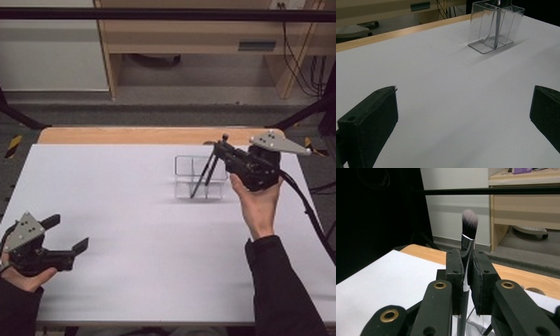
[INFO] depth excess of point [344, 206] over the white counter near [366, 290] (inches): 26.5
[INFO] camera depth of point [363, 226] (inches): 50.4
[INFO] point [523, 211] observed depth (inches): 50.1
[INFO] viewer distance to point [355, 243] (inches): 49.2
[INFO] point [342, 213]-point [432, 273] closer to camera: point [432, 273]
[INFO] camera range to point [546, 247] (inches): 61.2
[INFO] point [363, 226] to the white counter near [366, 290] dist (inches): 39.2
